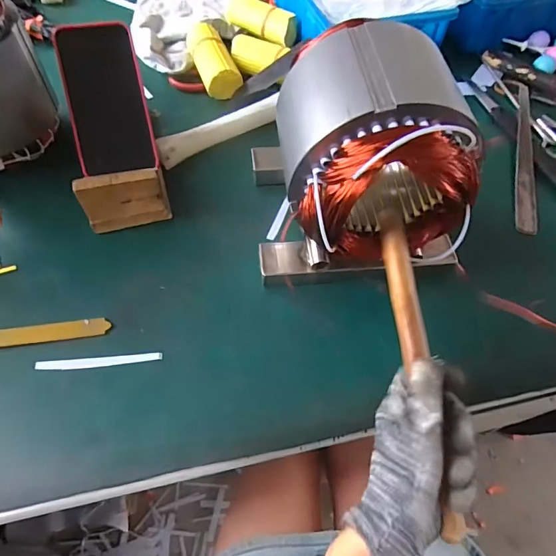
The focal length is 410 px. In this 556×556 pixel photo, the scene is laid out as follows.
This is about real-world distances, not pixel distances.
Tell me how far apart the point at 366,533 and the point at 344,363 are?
0.487 feet

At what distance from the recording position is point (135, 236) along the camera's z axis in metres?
0.444

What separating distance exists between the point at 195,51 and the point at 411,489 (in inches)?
22.86

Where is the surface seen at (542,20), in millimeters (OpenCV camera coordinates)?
(398, -387, 615)

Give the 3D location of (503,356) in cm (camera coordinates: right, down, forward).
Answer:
(22.3, 7.8, 40.4)

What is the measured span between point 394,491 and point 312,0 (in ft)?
1.926

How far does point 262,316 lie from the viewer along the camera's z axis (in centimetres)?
39.7

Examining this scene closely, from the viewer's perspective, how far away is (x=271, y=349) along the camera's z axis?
38.1cm

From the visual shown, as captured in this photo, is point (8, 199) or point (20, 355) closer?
point (20, 355)

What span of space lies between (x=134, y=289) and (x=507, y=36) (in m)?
0.647

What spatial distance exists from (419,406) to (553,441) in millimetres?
1033

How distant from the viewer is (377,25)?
0.316 m

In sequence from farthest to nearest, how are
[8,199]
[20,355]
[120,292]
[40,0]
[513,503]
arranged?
1. [513,503]
2. [40,0]
3. [8,199]
4. [120,292]
5. [20,355]

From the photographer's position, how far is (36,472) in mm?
325

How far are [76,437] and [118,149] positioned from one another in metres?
0.341

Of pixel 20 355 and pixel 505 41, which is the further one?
pixel 505 41

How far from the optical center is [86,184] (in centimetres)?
39.0

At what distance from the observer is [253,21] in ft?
2.033

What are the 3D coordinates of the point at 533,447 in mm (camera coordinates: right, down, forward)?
(650, 433, 1041)

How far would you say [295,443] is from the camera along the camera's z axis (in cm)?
34.7

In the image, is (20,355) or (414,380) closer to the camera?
(414,380)

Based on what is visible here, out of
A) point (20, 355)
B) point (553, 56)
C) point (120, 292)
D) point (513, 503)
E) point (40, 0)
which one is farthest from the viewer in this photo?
point (513, 503)

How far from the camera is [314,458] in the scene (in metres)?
0.568
